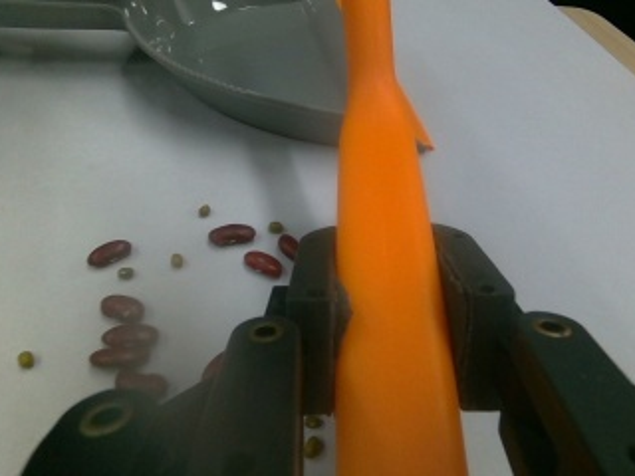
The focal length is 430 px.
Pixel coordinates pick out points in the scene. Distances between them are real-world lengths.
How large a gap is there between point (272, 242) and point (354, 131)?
3.32 inches

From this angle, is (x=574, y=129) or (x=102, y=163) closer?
(x=102, y=163)

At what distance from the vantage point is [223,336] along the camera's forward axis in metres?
0.15

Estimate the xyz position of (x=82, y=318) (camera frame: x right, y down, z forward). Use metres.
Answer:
(-0.078, 0.027, 0.148)

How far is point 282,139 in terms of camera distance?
0.22 m

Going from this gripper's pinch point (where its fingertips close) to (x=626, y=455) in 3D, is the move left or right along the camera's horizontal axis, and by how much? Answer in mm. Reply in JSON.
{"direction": "right", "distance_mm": 17}

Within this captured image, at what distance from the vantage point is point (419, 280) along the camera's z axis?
3.25 inches

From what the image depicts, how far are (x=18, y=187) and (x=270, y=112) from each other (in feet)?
0.36

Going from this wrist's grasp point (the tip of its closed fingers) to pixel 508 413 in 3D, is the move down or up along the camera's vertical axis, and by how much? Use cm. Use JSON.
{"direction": "down", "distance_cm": 2.3}

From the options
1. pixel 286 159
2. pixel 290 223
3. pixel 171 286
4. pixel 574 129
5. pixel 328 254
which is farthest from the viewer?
pixel 574 129

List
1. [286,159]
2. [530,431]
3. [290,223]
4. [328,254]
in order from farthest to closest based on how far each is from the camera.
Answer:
[286,159] → [290,223] → [328,254] → [530,431]

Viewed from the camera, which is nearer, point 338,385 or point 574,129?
point 338,385

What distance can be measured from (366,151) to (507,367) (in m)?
0.05

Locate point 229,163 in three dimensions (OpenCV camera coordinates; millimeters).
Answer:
(-41, -35, 204)

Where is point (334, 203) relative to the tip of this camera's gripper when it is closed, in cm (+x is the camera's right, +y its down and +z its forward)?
(-0.8, -2.2, 8.3)

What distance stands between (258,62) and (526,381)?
24.4 centimetres

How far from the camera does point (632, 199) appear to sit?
21.8 centimetres

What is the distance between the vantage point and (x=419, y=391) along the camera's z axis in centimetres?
7.0

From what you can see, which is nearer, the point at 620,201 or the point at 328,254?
the point at 328,254

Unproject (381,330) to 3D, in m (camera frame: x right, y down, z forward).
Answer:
(0.012, 0.017, 0.077)

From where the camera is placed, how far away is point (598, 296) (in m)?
0.17

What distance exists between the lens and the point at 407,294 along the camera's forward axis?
8.0cm

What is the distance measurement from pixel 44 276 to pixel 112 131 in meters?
0.08

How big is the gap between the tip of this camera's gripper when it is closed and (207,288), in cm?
7.4

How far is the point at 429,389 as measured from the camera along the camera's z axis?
0.07m

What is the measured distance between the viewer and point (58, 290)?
0.505 feet
